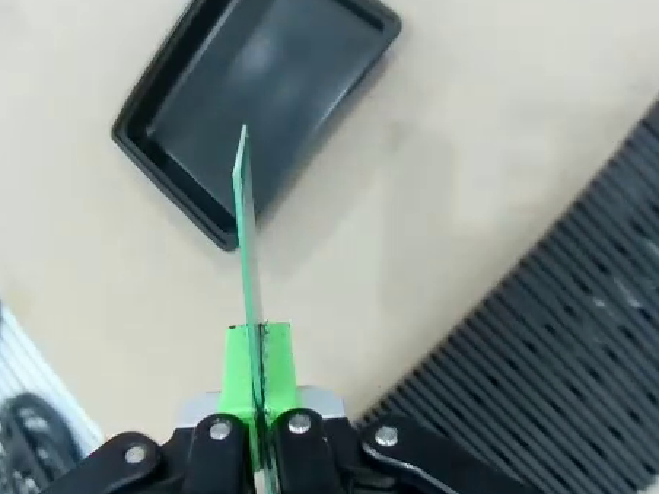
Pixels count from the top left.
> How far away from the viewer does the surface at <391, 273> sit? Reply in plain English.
The surface at <391, 273> appears at a camera distance of 34.6 centimeters.
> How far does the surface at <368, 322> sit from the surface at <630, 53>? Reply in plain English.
From the surface at <630, 53> to the surface at <368, 322> it is 24.7 centimeters.
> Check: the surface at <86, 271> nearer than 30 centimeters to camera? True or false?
False.
